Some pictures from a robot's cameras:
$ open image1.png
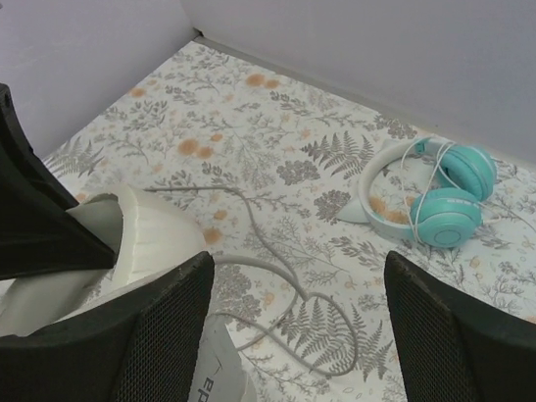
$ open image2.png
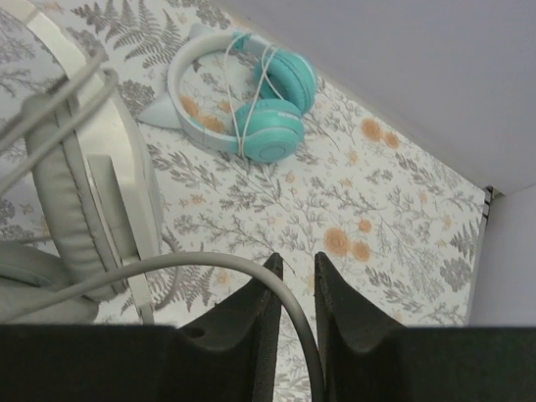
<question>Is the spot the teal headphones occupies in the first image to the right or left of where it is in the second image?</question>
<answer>Right.</answer>
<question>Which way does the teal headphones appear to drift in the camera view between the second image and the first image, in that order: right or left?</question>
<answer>Right.</answer>
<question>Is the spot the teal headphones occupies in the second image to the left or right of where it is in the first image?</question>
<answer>Left.</answer>
